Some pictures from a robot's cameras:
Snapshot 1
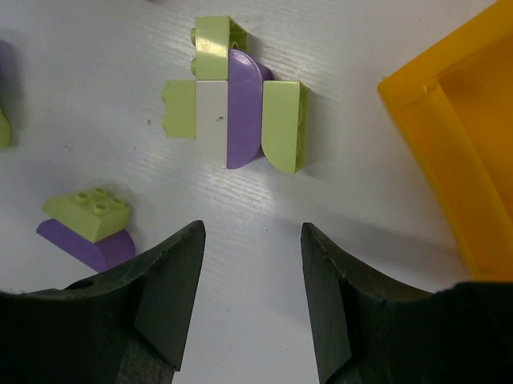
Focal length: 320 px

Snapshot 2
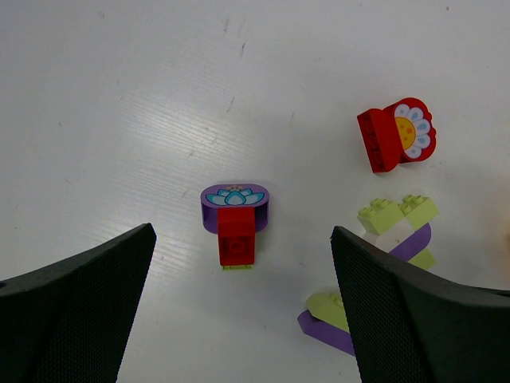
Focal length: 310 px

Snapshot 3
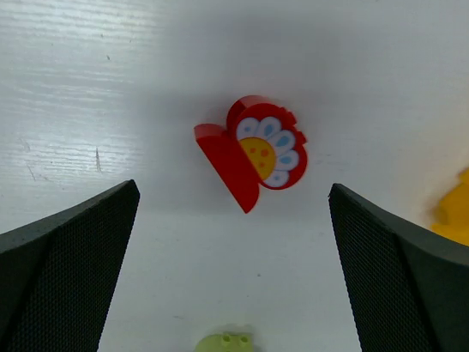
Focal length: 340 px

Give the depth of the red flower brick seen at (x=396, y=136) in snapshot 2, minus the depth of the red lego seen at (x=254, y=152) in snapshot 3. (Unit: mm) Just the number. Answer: 82
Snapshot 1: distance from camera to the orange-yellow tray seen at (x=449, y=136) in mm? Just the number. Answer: 131
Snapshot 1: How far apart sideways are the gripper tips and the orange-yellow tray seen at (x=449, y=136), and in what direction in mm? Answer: right: 84
